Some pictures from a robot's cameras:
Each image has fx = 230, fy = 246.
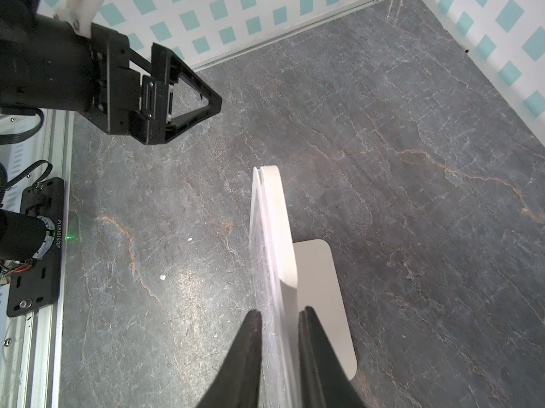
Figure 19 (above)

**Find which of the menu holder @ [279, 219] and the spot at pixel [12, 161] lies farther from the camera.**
the spot at pixel [12, 161]

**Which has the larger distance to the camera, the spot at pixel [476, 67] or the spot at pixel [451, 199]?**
The spot at pixel [476, 67].

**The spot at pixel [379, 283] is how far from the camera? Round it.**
28 cm, roughly.

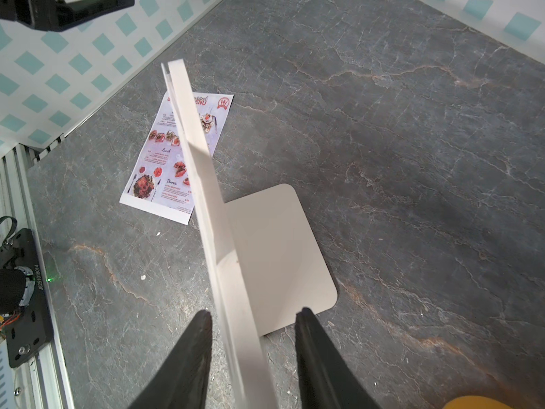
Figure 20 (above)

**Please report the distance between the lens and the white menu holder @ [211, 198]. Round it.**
It's roughly 9 cm from the lens.

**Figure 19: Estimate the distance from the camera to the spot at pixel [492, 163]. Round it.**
I'd estimate 30 cm.

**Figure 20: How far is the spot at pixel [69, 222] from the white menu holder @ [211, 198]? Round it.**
I'd say 43 cm.

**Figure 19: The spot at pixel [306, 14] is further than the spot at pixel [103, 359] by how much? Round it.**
I'd say 18 cm.

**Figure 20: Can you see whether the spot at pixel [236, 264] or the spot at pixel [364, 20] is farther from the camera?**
It's the spot at pixel [364, 20].

